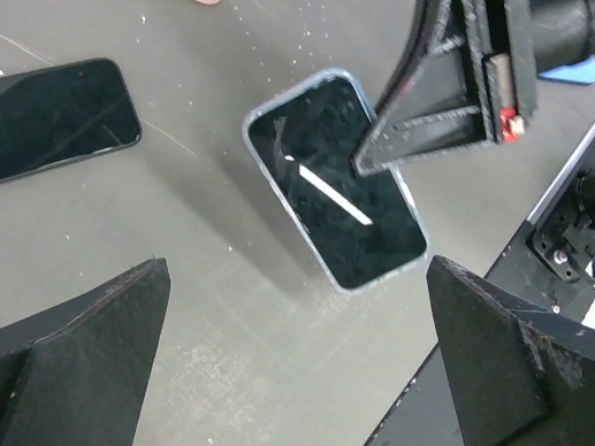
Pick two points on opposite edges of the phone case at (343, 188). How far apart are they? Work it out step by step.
Physical size ≈ 14.2 cm
Edges: (290, 91), (392, 275)
Size in pixels = sqrt((392 - 290)^2 + (275 - 91)^2) = 210 px
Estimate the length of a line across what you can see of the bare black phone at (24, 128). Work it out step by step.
Physical size ≈ 7.3 cm
Edges: (13, 74), (33, 172)
Size in pixels = sqrt((33 - 13)^2 + (172 - 74)^2) = 100 px
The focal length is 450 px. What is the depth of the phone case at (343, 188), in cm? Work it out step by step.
Depth = focal length * physical size / size in pixels = 450 * 14.2 / 210 = 30.4 cm
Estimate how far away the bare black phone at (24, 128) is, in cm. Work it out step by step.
Depth = focal length * physical size / size in pixels = 450 * 7.3 / 100 = 32.9 cm
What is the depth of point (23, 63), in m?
0.327
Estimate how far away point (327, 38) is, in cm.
41.4
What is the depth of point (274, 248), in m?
0.368
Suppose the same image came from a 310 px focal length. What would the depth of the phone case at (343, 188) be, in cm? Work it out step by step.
Depth = focal length * physical size / size in pixels = 310 * 14.2 / 210 = 21.0 cm
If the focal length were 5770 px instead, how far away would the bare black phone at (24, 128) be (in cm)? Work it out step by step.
Depth = focal length * physical size / size in pixels = 5770 * 7.3 / 100 = 421.2 cm
